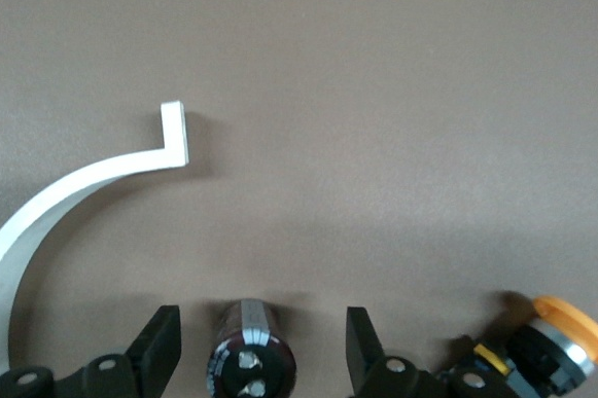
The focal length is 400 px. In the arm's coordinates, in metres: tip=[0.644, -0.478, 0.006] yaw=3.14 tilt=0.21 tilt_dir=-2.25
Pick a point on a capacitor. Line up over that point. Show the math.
Capacitor: pixel (250, 370)
Where the gripper would land: (262, 338)
Gap right in the picture ≈ -0.006 m
Gap up in the picture ≈ 0.001 m
Picture right, in the arm's axes = (cos(yaw), sin(yaw)) = (cos(3.14), sin(3.14)) = (-1.000, 0.002)
Picture up, in the arm's axes = (-sin(yaw), cos(yaw)) = (-0.002, -1.000)
Move = gap right * picture right + gap up * picture up = -0.006 * (-1.000, 0.002) + 0.001 * (-0.002, -1.000) = (0.006, -0.001) m
Goal = tip + move = (0.644, -0.478) + (0.006, -0.001) = (0.650, -0.479) m
Distance to move = sqrt(0.006^2 + (-0.001)^2) = 0.006 m
Lined up already (within 0.02 m)? 0.006 < 0.02, so yes
